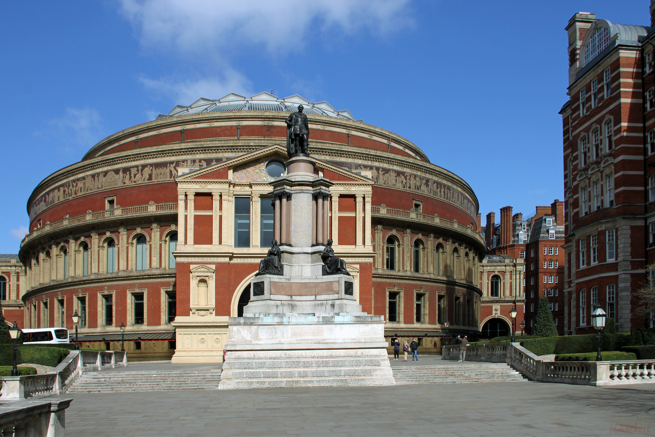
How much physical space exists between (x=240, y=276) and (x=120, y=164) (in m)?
19.8

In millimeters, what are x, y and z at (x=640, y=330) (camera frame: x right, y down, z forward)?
(14471, 5166, 30938)

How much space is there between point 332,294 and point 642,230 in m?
25.2

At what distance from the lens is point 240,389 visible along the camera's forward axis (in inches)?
960

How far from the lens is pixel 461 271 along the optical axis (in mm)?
67688

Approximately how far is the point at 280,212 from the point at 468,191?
157 ft

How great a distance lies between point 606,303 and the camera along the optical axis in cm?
4356

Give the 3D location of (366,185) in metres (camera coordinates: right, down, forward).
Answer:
(2.89, -2.43, 50.03)

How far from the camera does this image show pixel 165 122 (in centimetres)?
6681

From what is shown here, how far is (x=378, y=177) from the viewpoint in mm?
60500

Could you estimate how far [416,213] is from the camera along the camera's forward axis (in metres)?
61.2

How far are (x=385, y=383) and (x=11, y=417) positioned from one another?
1732 cm

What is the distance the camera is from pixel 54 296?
63.1m

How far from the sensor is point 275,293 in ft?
88.8

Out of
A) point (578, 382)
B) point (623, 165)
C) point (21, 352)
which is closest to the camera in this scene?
point (578, 382)

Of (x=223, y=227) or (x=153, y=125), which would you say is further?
(x=153, y=125)

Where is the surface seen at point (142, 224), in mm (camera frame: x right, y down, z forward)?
(-16146, 547, 58438)

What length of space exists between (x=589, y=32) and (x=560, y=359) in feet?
98.3

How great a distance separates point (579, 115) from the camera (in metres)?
49.5

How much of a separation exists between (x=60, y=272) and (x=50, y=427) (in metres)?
56.3

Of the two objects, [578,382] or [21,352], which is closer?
[578,382]

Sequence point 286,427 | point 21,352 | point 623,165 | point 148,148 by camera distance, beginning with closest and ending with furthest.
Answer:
point 286,427
point 21,352
point 623,165
point 148,148

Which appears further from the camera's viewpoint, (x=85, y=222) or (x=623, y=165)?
(x=85, y=222)
